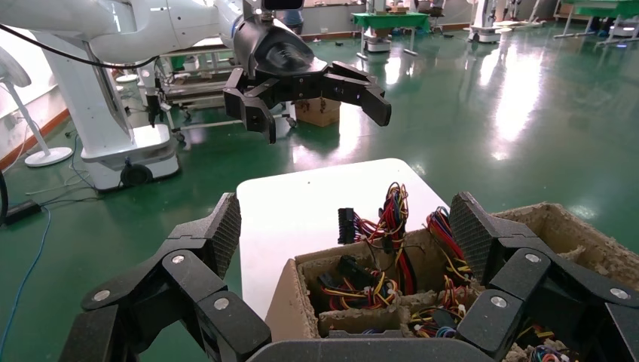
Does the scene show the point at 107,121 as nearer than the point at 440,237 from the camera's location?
No

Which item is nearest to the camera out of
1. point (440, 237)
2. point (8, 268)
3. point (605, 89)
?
point (440, 237)

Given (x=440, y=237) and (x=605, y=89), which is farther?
(x=605, y=89)

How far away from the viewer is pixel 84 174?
2.589 m

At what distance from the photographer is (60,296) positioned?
1583mm

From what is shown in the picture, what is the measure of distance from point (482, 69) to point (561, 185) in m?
2.927

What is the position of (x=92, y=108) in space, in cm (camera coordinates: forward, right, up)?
(194.2, -136.9, 45.6)

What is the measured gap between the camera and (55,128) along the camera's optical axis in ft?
11.361

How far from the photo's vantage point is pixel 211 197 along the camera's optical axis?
7.290 ft

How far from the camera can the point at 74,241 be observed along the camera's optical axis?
1.921m

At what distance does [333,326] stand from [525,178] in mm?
2312

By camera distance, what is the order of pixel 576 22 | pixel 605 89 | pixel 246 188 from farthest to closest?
pixel 576 22 → pixel 605 89 → pixel 246 188

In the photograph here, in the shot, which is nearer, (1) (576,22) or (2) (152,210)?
(2) (152,210)

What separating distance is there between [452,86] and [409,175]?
3369 millimetres

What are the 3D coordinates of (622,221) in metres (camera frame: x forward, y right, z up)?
(1.808, 1.672, -0.204)

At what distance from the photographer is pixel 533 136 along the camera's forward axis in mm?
2722

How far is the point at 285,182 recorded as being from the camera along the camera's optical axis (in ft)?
3.369

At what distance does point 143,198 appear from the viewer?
225.7 centimetres

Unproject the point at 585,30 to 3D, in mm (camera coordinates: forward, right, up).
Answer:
(6075, 4928, 2875)

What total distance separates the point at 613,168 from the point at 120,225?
3.308m

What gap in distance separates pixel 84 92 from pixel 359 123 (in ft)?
7.026

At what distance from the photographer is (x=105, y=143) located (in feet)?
6.844

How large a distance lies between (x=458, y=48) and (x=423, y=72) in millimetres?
1659
